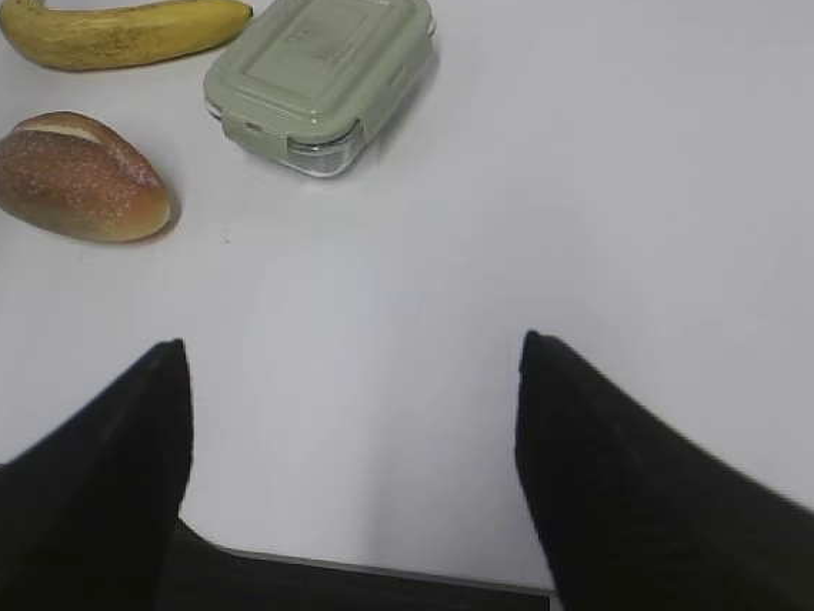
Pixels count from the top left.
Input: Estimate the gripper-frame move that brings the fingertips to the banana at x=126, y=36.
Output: 146 mm to the left, 3 mm up and 395 mm forward to reach the banana at x=126, y=36.
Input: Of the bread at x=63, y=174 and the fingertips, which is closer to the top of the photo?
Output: The bread at x=63, y=174 is closer to the top edge than the fingertips.
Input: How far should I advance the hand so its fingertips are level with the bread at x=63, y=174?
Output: Approximately 256 mm.
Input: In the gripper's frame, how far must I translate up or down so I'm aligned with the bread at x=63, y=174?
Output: The up/down offset of the bread at x=63, y=174 from the tool axis, in the gripper frame, is 48 mm down.
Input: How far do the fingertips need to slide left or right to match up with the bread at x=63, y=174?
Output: It's 148 mm to the left.
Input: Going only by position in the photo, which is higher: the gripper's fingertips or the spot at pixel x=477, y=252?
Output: The spot at pixel x=477, y=252 is higher in the photo.
